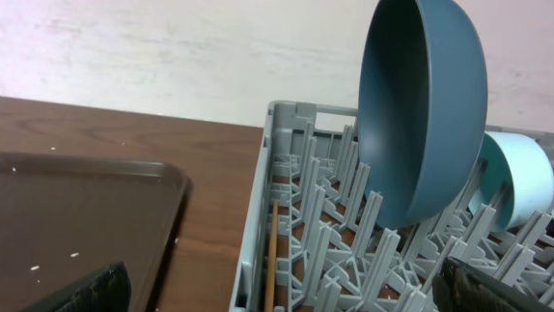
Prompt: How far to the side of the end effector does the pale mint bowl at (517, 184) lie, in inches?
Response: Right by 9.5 inches.

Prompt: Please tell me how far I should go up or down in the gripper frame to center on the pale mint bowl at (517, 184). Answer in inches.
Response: Down by 2.7 inches.

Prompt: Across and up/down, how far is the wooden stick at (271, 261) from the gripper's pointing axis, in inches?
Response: Left by 0.2 inches, down by 5.1 inches.

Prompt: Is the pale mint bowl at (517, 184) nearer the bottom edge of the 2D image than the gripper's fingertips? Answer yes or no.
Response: No.

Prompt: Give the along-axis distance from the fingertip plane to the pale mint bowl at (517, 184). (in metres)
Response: 0.210 metres.

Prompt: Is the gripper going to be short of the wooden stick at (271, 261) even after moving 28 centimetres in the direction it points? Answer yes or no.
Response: No.

